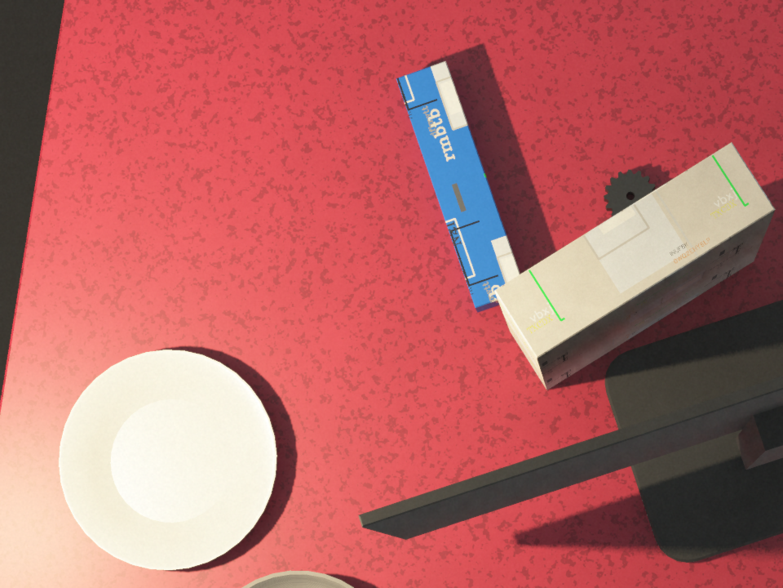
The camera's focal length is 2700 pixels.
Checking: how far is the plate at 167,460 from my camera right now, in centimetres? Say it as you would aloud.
two hundred twelve centimetres
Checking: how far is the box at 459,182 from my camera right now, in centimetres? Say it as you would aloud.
two hundred nine centimetres
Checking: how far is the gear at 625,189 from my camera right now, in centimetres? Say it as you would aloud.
two hundred ten centimetres
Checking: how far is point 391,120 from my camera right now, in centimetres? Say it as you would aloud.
two hundred fourteen centimetres
